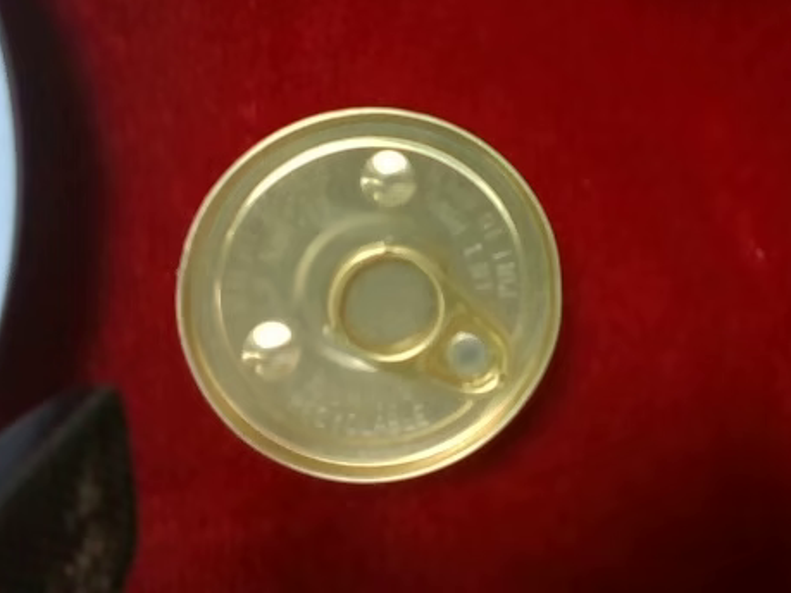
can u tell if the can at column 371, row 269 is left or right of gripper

That's left.

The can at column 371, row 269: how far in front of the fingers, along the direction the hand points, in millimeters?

About 63 mm.

